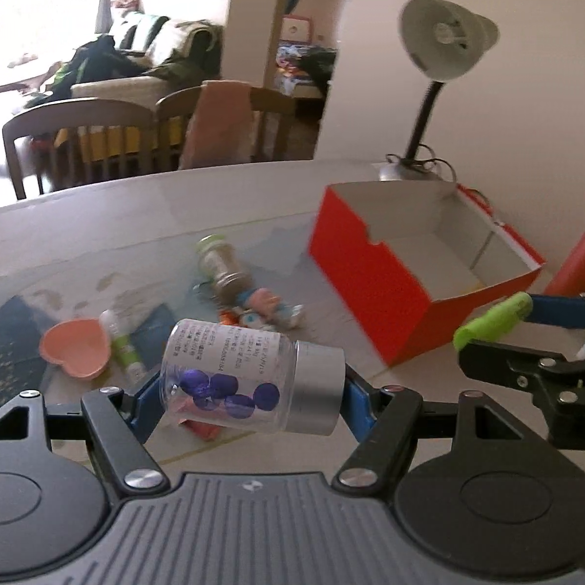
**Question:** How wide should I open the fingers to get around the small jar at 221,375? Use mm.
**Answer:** 35

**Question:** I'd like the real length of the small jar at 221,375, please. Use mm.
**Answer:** 62

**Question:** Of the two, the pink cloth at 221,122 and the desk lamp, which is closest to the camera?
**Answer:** desk lamp

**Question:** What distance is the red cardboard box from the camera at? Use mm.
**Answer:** 543

